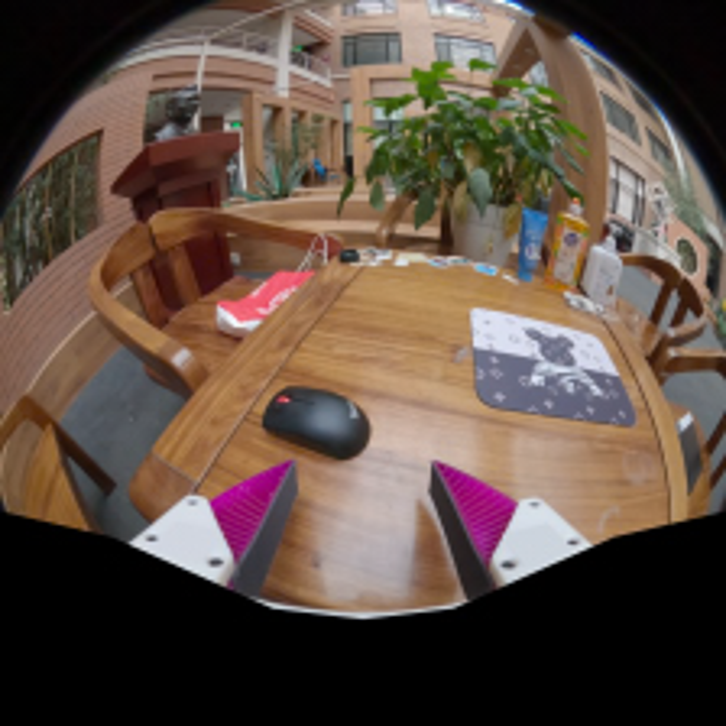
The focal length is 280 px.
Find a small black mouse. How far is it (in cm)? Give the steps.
Position in the image: (332, 426)
Edges: (309, 445), (329, 393)
Size in pixels = sqrt((329 - 309)^2 + (445 - 393)^2) = 56 px
Real size: about 4.8 cm
Depth = focal length * real size / size in pixels = 280 * 4.8 / 56 = 24.0 cm
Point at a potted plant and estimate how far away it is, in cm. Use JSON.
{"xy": [481, 160], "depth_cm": 72.1}
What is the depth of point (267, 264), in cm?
192.1
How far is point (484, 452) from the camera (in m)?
0.23
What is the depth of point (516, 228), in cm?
81.0
